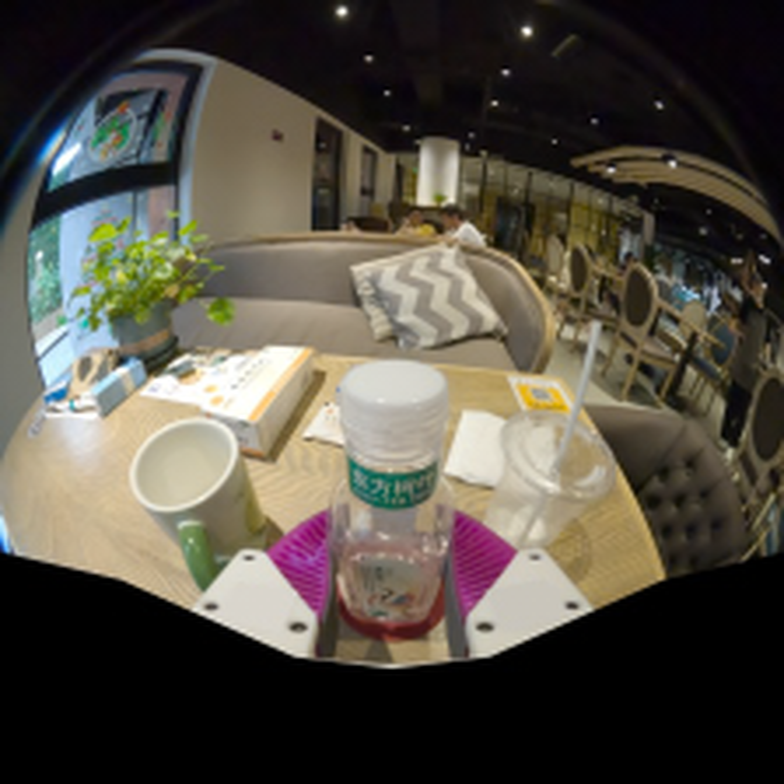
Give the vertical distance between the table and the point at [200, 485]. 5.0 cm
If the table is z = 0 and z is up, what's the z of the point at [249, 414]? 5.1 cm
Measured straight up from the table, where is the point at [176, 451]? 8.0 cm
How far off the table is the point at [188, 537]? 8.9 cm
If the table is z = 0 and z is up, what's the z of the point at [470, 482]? 0.0 cm
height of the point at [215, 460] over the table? 6.8 cm
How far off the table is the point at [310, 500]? 0.0 cm
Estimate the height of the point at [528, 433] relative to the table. 11.0 cm
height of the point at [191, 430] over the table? 9.2 cm
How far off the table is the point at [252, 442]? 2.1 cm
